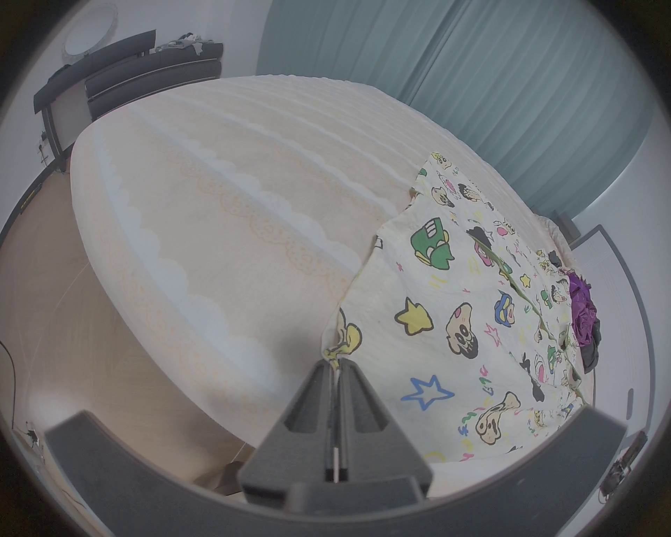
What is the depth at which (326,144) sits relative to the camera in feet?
0.610

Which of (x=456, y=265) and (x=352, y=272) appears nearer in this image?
(x=352, y=272)

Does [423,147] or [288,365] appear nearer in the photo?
[288,365]

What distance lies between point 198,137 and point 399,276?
22.8cm

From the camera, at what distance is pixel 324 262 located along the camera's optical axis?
106 mm

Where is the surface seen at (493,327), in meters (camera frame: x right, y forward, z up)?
(0.137, 0.121, -0.052)

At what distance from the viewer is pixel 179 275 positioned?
7.7 cm

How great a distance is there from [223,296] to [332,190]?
114 mm

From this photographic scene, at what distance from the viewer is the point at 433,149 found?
366mm

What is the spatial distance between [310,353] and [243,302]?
0.134ft

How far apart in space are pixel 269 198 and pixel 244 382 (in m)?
0.111

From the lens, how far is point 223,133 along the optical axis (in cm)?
14.5

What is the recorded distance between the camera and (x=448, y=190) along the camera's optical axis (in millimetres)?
236

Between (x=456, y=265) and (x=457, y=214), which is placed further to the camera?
(x=457, y=214)

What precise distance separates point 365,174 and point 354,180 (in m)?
0.024

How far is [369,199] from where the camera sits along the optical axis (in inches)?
6.05

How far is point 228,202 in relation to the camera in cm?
10.5

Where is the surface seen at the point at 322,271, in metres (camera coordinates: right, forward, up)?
(-0.007, 0.103, -0.002)

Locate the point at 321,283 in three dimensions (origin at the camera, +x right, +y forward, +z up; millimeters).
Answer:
(-7, 99, -8)

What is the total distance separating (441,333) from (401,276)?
4.7cm

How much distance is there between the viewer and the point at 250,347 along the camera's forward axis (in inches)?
2.95

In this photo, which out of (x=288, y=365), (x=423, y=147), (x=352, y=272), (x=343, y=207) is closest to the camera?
(x=288, y=365)

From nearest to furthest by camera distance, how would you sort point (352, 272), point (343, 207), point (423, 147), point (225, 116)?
point (352, 272), point (343, 207), point (225, 116), point (423, 147)
